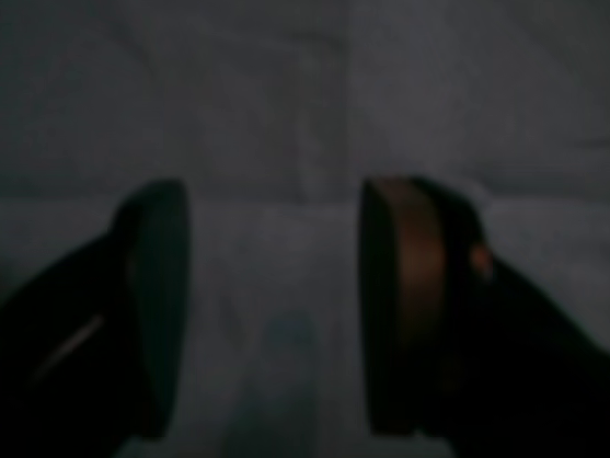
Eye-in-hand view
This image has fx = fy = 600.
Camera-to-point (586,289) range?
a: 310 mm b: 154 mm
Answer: b
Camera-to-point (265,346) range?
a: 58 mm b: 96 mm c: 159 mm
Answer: c
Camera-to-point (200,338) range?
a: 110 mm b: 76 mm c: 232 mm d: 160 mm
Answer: d
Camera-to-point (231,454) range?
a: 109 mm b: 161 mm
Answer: b
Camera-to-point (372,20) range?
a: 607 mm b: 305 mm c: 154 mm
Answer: c
